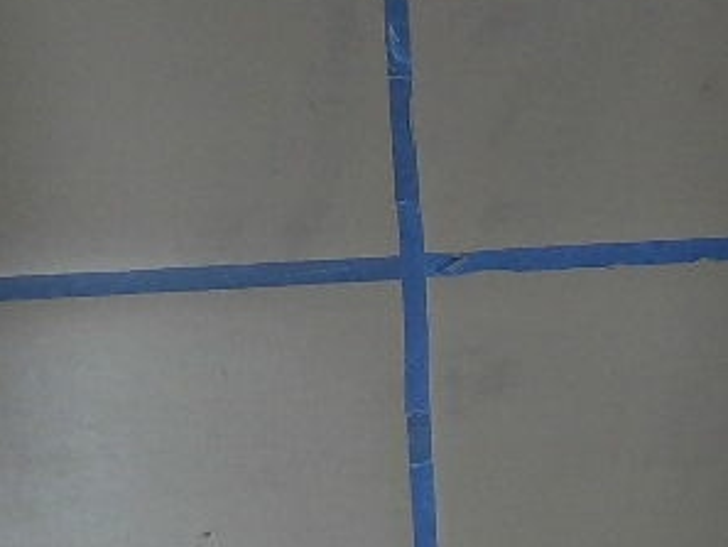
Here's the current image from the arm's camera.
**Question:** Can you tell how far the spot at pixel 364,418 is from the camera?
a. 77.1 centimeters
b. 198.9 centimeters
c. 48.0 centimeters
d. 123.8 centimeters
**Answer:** c

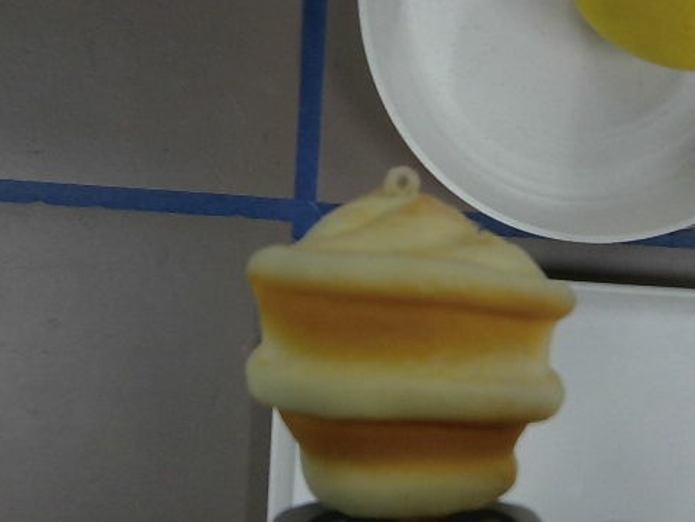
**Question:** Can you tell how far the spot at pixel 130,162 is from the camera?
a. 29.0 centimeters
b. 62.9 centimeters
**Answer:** a

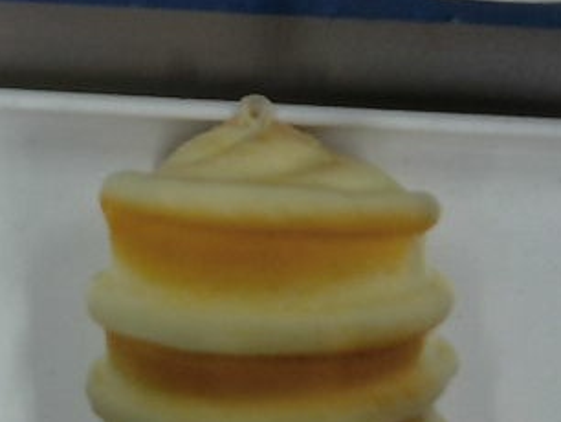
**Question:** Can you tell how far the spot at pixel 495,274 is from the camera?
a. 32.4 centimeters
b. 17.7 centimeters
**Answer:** b

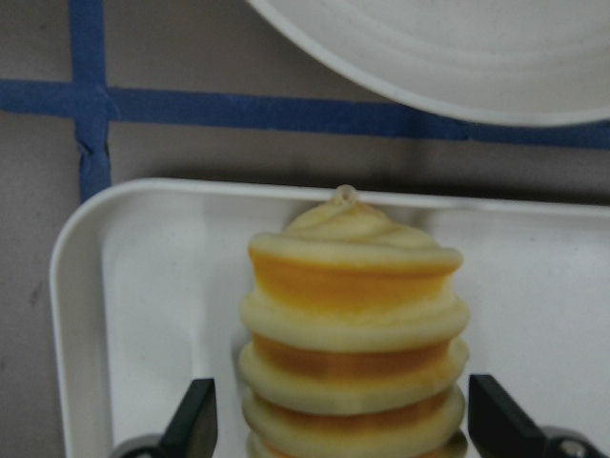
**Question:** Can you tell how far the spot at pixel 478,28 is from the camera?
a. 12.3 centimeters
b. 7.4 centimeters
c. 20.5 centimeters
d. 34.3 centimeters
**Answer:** a

